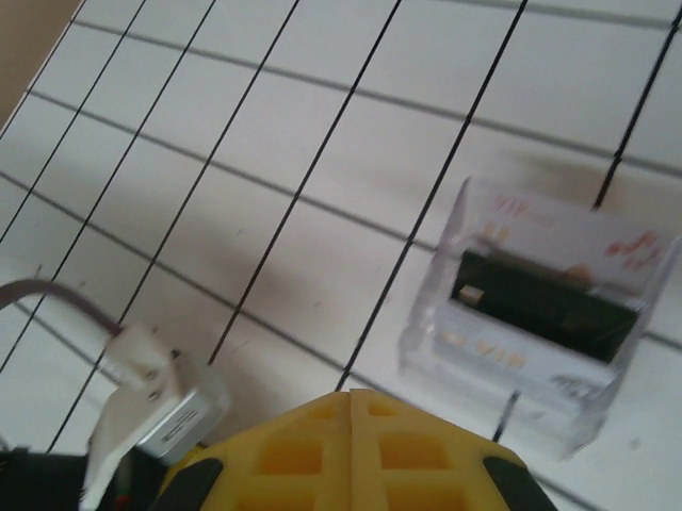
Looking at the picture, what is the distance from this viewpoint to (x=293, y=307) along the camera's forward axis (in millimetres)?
311

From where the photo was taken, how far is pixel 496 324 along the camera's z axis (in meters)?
0.211

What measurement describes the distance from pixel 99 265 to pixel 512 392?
0.358 meters

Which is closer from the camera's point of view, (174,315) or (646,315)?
(646,315)

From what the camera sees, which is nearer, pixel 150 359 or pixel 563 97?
pixel 150 359

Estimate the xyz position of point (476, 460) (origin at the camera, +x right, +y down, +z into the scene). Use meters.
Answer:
(0.020, 0.030, 0.061)

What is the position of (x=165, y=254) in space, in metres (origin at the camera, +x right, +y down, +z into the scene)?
(-0.151, -0.004, 0.362)

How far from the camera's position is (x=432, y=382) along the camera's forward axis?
0.265 metres

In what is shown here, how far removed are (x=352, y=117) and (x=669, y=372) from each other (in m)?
0.269

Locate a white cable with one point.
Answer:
[161, 409]

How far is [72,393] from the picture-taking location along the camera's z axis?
1.162 feet

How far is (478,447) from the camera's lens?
0.214 feet

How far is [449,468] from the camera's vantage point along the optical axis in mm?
62

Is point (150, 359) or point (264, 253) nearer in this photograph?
point (150, 359)

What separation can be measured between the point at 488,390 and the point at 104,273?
33.5 centimetres

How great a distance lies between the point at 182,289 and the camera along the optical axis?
0.347 metres

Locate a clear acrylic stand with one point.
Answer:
(469, 352)

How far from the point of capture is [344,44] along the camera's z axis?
1.181 ft

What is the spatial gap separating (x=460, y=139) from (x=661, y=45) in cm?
14.0
